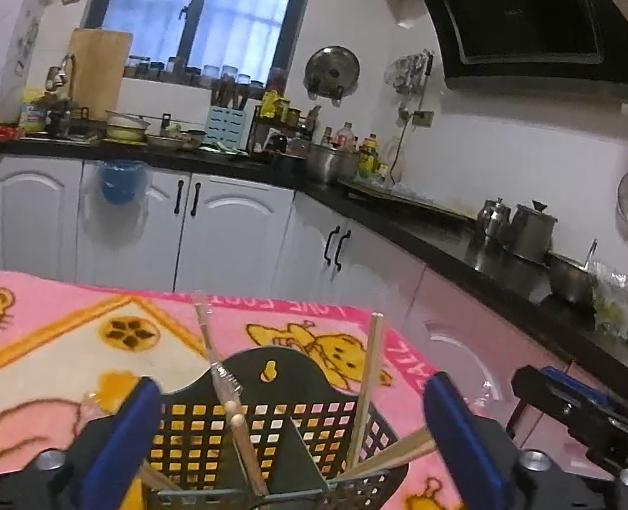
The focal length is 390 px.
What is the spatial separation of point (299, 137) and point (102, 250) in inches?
43.08

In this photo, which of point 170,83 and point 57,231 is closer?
point 57,231

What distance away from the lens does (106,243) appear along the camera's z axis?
129.6 cm

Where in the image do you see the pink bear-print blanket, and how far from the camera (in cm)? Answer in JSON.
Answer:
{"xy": [38, 382], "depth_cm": 32.9}

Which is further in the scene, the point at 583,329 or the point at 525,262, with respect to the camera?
the point at 525,262

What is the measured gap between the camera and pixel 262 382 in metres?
0.25

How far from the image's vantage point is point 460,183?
1.44 meters

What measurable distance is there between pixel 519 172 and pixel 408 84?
0.86m

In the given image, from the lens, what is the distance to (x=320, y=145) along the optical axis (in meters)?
1.51

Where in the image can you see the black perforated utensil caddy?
(274, 479)

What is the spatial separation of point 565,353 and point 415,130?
4.906 ft

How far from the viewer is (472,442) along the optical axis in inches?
3.07

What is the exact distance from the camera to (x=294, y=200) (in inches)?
59.49

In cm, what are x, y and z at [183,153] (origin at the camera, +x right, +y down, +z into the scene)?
(-49.3, -39.5, 138.5)

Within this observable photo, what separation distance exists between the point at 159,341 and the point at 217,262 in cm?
101.5

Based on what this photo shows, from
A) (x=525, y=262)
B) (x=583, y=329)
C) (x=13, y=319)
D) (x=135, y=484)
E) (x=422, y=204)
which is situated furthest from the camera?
(x=422, y=204)

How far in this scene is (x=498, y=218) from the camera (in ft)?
3.47

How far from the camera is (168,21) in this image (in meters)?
1.66

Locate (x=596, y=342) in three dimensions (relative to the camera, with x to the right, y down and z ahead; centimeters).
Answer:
(39.0, 10.9, 41.3)
